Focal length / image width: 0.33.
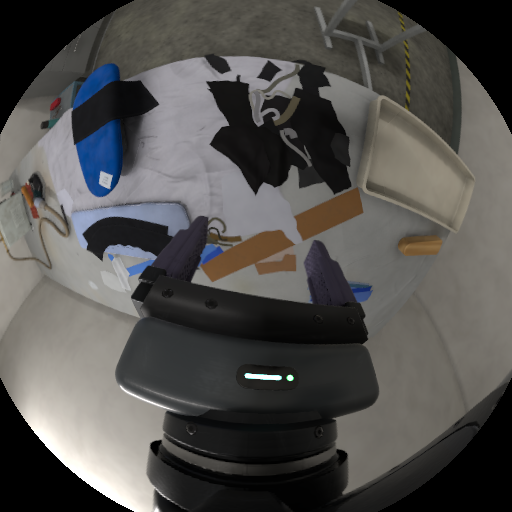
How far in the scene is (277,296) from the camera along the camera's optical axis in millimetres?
591

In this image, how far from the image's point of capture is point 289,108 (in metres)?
0.263

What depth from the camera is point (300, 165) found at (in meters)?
0.340

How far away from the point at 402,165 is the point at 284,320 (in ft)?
1.728

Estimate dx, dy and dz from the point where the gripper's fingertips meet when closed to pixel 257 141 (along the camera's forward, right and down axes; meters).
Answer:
(0.159, 0.000, -0.233)

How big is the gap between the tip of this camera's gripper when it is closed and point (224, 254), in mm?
352

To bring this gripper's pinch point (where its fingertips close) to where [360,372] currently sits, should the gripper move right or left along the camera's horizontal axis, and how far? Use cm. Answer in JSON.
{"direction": "right", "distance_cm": 3.5}

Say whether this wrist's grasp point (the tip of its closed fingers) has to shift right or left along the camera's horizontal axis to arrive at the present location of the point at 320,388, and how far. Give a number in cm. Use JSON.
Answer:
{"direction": "right", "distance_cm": 1.7}

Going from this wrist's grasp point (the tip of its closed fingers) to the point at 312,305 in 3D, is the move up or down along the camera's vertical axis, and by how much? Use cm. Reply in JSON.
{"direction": "down", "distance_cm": 3.5}

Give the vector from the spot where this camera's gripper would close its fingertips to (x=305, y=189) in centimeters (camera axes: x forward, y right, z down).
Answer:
(22.2, 11.5, -14.5)

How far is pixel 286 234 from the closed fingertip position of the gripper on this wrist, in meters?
0.306

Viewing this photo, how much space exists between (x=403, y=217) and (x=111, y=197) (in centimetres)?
92.3

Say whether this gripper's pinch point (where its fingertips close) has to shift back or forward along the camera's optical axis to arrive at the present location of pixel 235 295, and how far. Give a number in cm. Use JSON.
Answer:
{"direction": "back", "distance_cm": 8.7}

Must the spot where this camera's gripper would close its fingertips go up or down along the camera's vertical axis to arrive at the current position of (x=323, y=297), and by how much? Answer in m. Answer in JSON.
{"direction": "down", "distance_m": 0.043}

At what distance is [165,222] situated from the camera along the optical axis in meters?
0.421

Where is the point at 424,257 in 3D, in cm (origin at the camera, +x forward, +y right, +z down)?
(46.2, 69.9, 0.6)

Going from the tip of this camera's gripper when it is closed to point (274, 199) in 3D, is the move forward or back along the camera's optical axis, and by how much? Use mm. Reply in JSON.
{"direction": "forward", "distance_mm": 240}

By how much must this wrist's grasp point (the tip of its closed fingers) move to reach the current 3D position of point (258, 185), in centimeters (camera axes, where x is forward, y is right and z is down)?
(21.9, 0.3, -14.9)

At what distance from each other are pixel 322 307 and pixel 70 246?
1084 millimetres

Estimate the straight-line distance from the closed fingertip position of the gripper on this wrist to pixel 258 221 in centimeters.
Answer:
28.6
